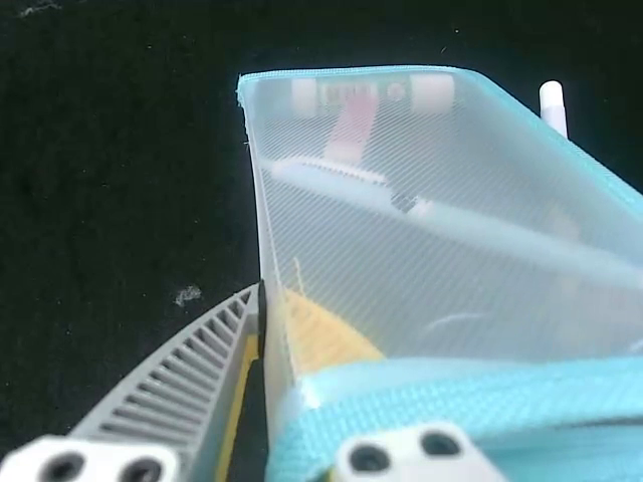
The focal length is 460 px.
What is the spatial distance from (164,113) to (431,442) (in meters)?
0.212

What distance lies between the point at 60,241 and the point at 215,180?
84 millimetres

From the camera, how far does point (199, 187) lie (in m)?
0.235

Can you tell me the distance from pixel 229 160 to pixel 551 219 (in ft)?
0.504

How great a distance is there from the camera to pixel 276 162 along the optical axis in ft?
0.713

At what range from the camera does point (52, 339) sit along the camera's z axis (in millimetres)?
230

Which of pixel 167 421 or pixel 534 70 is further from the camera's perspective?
pixel 534 70

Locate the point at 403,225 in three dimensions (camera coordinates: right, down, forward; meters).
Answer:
(0.041, -0.004, 0.201)

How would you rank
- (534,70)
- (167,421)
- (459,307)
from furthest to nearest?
(534,70) > (459,307) > (167,421)

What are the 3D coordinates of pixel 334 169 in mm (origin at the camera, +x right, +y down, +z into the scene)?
(11, -31, 217)

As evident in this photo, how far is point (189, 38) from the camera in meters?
0.239

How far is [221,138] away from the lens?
23.7 centimetres

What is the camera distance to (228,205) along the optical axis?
0.770 ft

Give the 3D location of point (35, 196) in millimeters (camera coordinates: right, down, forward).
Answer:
(-140, -20, 235)

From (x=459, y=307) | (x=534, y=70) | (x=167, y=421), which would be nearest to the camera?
(x=167, y=421)

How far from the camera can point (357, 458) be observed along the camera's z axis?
7.0cm

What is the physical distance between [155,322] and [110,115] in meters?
0.109

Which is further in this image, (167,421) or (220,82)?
(220,82)

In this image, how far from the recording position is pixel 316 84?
0.756 feet

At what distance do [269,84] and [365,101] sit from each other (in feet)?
0.168

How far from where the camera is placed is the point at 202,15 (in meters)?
0.241

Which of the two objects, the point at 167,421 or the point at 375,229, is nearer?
the point at 167,421

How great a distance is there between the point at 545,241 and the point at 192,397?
163mm
